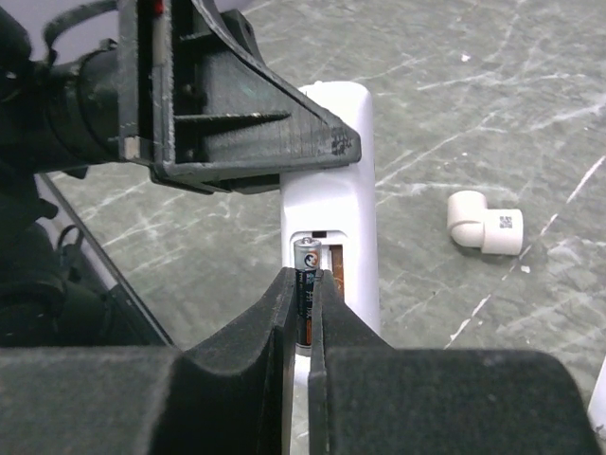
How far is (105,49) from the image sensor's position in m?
0.220

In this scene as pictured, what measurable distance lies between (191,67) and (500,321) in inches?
11.29

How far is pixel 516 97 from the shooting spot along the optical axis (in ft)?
1.362

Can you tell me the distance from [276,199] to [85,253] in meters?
0.217

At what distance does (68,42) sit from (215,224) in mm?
326

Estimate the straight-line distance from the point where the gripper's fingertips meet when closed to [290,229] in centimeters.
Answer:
4.1

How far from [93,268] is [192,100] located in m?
0.321

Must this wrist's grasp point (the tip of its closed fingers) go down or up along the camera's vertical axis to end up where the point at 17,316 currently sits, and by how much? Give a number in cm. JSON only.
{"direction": "down", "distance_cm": 4.4}

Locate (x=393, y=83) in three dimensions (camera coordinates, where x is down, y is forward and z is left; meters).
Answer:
(-0.164, 0.464, -0.104)

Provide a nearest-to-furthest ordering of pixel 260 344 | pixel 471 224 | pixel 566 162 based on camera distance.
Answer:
pixel 260 344, pixel 471 224, pixel 566 162

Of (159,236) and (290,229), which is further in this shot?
(159,236)

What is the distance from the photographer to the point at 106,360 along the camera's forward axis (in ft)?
0.110

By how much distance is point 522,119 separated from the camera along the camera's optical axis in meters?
0.401

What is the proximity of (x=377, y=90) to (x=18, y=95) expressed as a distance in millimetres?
353

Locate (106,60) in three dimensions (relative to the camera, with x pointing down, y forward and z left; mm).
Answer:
(-82, 205, 96)

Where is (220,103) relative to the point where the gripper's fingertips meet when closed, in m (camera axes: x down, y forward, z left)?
(-0.074, 0.037, 0.038)

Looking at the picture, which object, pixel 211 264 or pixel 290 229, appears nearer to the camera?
pixel 290 229

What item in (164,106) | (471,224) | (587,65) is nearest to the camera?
(164,106)

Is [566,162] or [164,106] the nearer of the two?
[164,106]

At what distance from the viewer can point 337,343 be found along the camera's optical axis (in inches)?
3.17

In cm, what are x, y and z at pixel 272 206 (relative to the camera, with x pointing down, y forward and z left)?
(-2.2, 42.5, 3.1)

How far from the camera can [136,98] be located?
0.587 ft

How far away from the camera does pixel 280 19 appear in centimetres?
57.0

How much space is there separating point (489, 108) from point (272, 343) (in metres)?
0.416

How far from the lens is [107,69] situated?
201 millimetres

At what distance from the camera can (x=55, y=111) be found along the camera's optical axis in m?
0.211

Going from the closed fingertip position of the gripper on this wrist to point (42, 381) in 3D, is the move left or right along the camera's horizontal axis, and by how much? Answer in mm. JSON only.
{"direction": "left", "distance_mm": 22}
